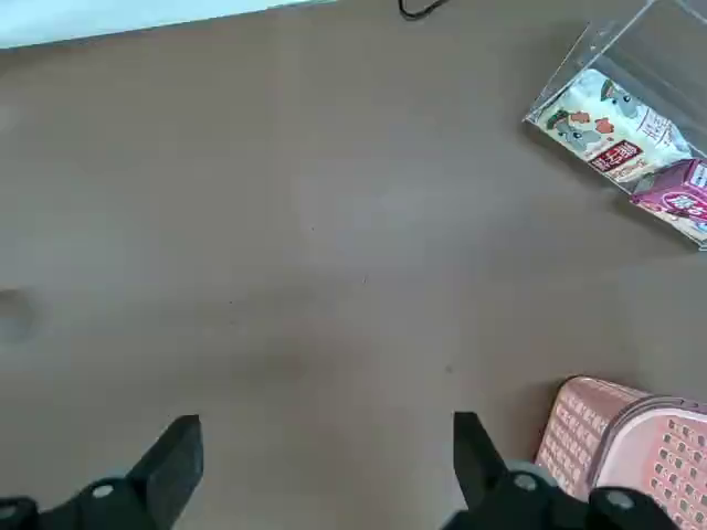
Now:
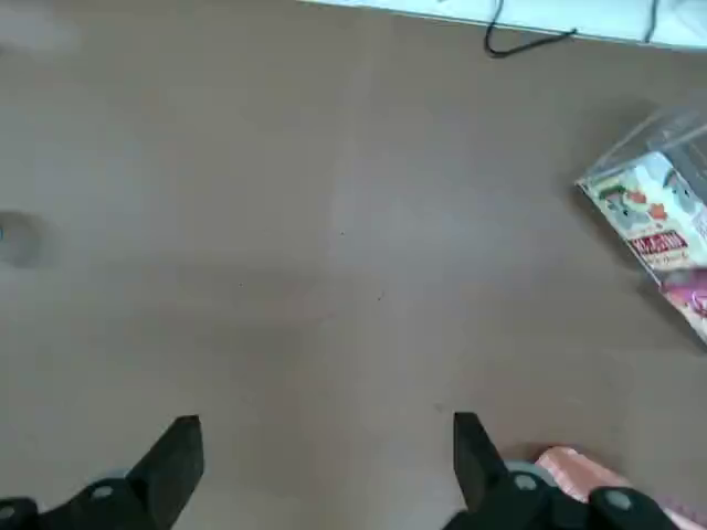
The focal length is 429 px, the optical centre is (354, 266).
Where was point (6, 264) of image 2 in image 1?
[7, 342]
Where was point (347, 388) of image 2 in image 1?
[356, 374]
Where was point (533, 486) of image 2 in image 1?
on the gripper
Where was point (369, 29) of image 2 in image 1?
[285, 27]
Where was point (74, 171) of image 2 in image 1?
[46, 239]
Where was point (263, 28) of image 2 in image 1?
[184, 54]
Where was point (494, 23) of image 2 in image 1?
out of view
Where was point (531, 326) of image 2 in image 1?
[518, 269]
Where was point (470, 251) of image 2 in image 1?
[438, 213]
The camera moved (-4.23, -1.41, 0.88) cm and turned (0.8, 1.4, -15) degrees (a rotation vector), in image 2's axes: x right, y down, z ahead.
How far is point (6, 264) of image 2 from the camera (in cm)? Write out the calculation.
Match in image 1: (7, 342)
Lens distortion: small
Without the rotation = (7, 342) rotated by (-0.8, -1.4, 15) degrees = (-20, 254)
Parallax in x = -20 - 6 = -26 px
Pixels from centre = -20 - 354 = -374 px
Depth = (focal length * move right - pixels from centre * move ahead) / parallax = (429 * (-4.23) - (-374) * 0.88) / (-26) = (-1814.67 - (-329.12)) / (-26) = -1485.55 / (-26) = 57.1 cm
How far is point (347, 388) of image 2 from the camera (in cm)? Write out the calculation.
Match in image 1: (356, 374)
Lens distortion: small
Without the rotation = (356, 374) rotated by (-0.8, -1.4, 15) degrees = (317, 376)
Parallax in x = 317 - 347 = -30 px
Pixels from centre = 317 - 354 = -37 px
Depth = (focal length * move right - pixels from centre * move ahead) / parallax = (429 * (-4.23) - (-37) * 0.88) / (-30) = (-1814.67 - (-32.56)) / (-30) = -1782.11 / (-30) = 59.4 cm
